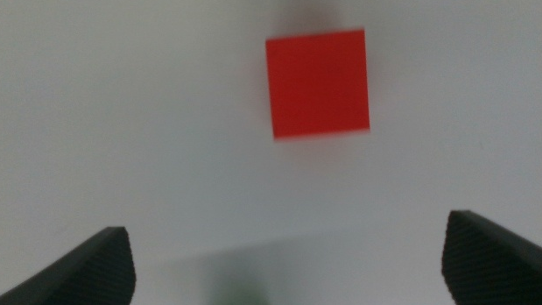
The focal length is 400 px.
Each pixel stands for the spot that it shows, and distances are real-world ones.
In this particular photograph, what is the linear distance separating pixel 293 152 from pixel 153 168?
9.0 cm

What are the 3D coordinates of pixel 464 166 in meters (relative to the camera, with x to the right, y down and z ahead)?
(0.122, 0.009, 0.249)

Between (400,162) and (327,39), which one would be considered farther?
(400,162)

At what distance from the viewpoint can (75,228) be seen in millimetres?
260

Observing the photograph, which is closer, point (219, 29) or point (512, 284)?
point (512, 284)

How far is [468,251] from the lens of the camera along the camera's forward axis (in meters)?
0.104

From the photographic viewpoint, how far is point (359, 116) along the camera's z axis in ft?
0.664

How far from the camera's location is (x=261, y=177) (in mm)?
253

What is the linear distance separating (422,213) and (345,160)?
6.0cm

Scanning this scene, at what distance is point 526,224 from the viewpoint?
0.828 feet

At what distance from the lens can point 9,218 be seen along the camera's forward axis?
261 mm

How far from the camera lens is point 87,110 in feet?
0.823

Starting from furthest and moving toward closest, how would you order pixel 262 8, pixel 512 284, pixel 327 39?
1. pixel 262 8
2. pixel 327 39
3. pixel 512 284

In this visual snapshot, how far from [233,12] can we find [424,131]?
0.139 metres

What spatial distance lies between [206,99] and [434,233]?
0.169 meters

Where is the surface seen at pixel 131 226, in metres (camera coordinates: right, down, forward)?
(-0.090, 0.048, 0.259)

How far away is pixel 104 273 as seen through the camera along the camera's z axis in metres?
0.103

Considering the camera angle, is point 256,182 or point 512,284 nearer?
point 512,284

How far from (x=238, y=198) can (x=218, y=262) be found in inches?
1.77

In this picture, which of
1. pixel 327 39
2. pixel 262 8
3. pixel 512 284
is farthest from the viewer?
pixel 262 8

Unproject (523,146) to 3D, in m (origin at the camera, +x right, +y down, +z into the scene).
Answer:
(0.157, -0.004, 0.247)

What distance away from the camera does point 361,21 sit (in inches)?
9.48

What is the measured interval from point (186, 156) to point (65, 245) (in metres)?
0.101
